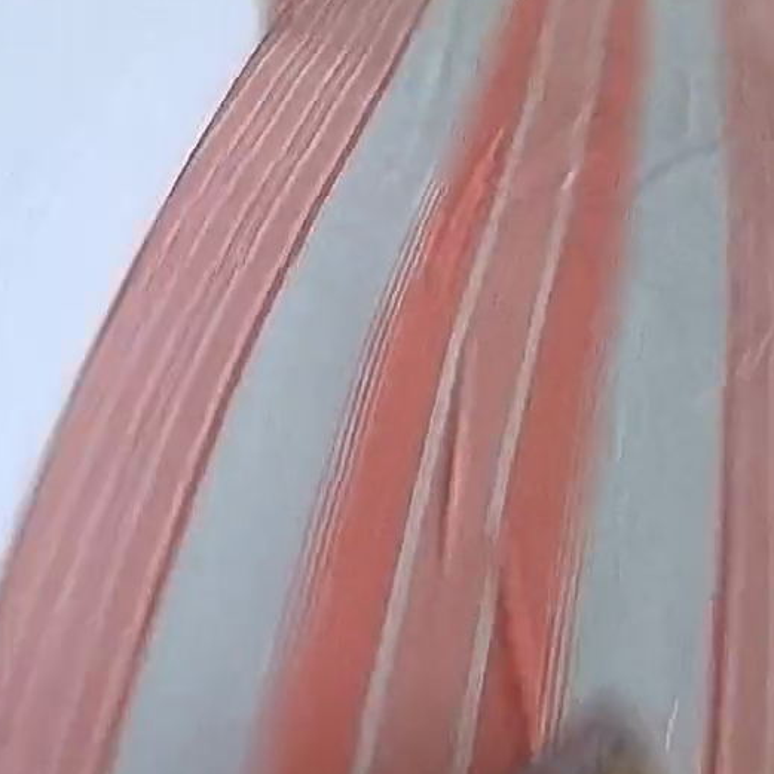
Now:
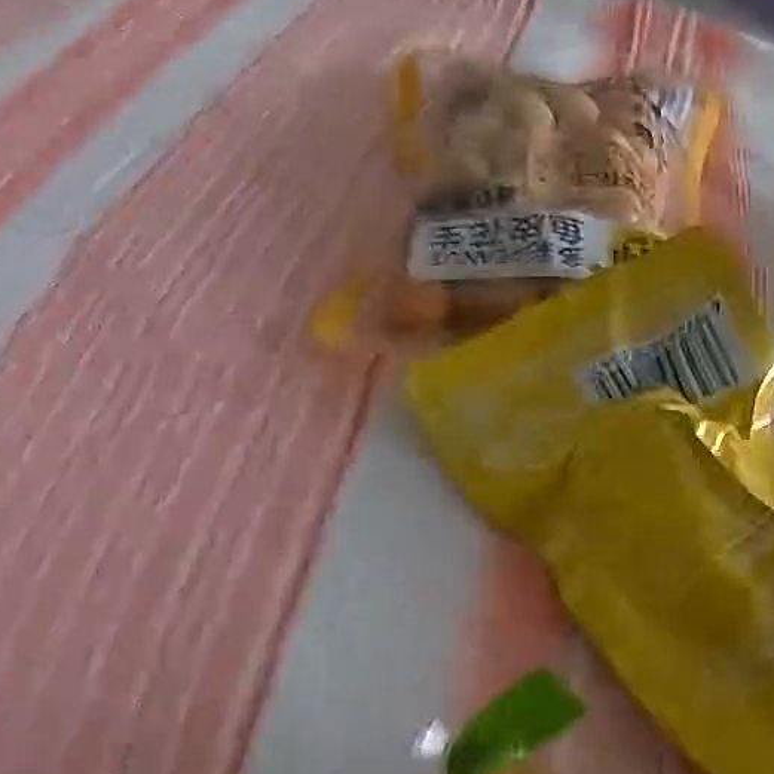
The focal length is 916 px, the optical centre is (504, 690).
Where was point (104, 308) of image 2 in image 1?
out of view
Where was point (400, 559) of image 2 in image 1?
out of view
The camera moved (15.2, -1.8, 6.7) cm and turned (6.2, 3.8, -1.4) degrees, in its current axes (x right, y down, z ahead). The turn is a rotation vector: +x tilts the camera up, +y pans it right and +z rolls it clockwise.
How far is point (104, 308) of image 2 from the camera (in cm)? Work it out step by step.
Same point in image 1: out of view, so can't triangulate
Depth by eye ≈ 16.9 cm
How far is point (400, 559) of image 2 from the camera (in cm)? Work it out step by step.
Same point in image 1: out of view, so can't triangulate
Depth by eye ≈ 14.6 cm
